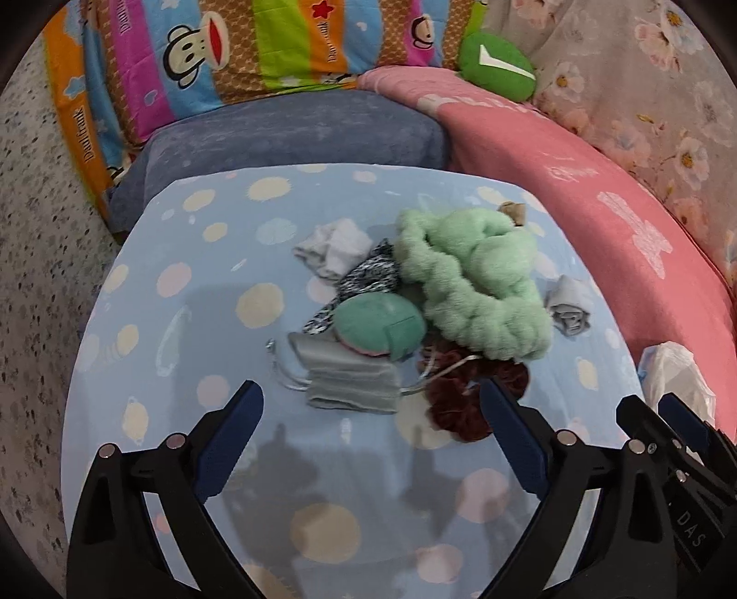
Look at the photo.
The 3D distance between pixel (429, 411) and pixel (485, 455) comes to 6 cm.
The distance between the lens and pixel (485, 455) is 19 cm.
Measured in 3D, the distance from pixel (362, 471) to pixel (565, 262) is 37 cm.
